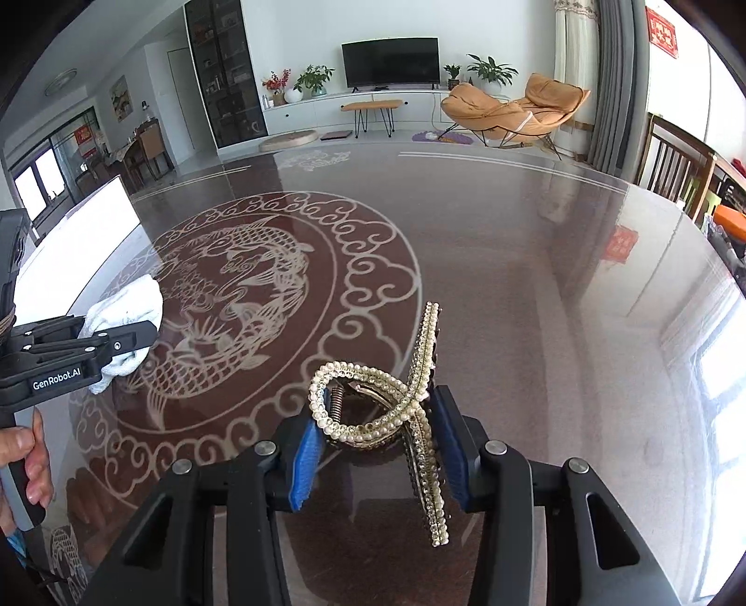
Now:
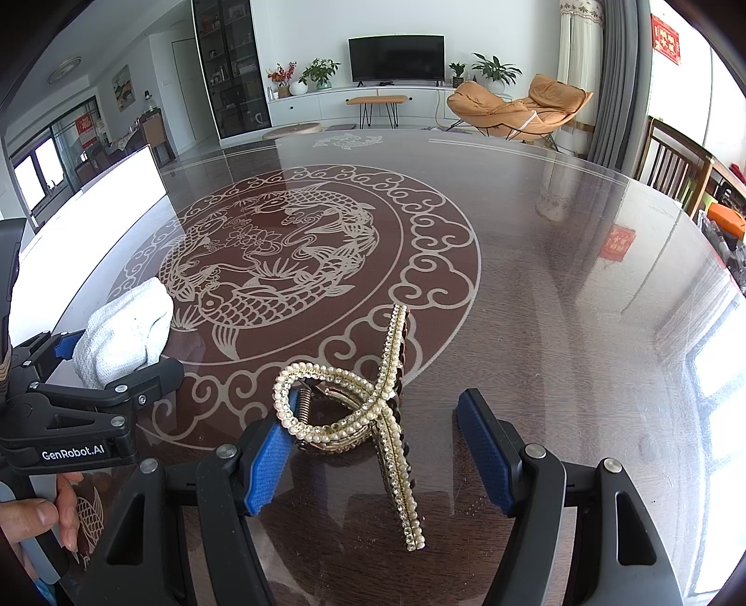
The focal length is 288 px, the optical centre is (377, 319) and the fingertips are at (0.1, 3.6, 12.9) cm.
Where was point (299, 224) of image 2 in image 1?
[235, 273]
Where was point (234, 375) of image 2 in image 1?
[160, 447]
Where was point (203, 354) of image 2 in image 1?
[140, 418]
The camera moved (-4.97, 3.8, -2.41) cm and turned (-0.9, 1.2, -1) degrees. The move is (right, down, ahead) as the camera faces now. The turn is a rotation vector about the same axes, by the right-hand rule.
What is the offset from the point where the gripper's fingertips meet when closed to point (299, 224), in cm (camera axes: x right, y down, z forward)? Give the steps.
Match in image 1: (235, 273)
Lens distortion: too large to triangulate
Depth ≈ 22.6 cm
Right of the camera ≈ -6.6 cm
Down from the camera ≈ -8.0 cm
From the fingertips = (right, down, depth) − fingertips = (-6.6, -8.0, 22.6) − (0.1, 3.6, 12.9) = (-6.7, -11.6, 9.7) cm
Between the fingers? no
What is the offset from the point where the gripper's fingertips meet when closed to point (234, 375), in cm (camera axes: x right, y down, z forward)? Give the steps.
Match in image 1: (160, 447)
Lens distortion: too large to triangulate
Depth ≈ 13.9 cm
Right of the camera ≈ -7.7 cm
Down from the camera ≈ 3.0 cm
From the fingertips = (right, down, depth) − fingertips = (-7.7, 3.0, 13.9) − (0.1, 3.6, 12.9) = (-7.8, -0.6, 1.0) cm
Between the fingers? no
